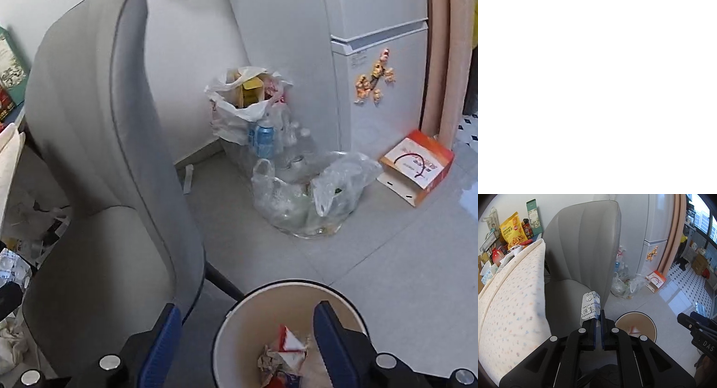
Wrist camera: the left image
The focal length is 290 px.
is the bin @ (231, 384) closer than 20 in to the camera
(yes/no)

Yes.

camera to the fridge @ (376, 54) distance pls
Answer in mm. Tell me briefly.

The distance from the camera to the fridge @ (376, 54) is 663 mm.

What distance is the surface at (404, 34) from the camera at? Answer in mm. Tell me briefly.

From the lens, the surface at (404, 34) is about 669 mm away.

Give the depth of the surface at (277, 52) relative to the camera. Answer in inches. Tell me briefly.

The distance from the camera to the surface at (277, 52) is 34.8 in.

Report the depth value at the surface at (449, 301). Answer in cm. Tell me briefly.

The distance from the camera to the surface at (449, 301) is 66.3 cm.

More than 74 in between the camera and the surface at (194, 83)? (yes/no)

No.

